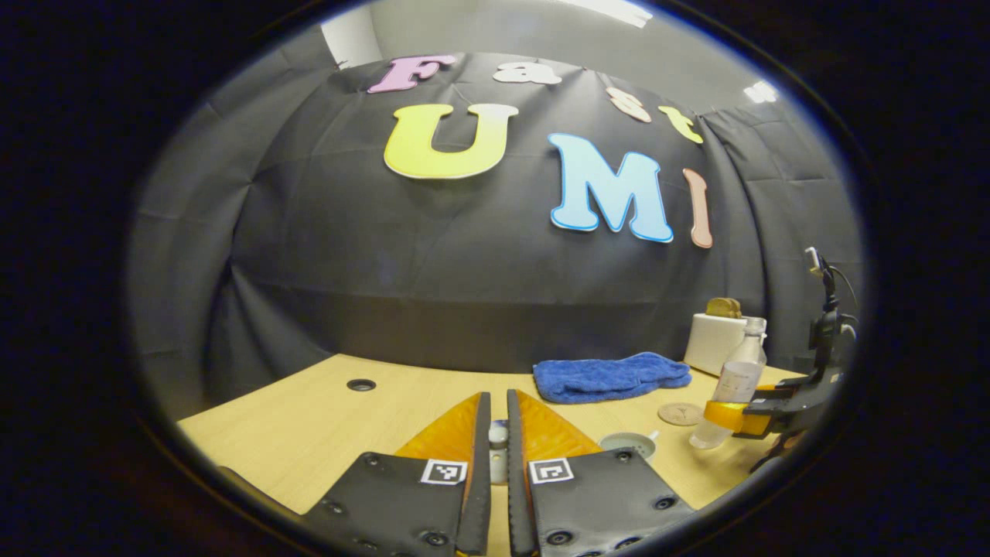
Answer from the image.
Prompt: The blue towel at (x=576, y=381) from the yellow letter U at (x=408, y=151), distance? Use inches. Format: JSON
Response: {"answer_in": 27.4}

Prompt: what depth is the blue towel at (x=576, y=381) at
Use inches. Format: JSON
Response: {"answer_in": 16.3}

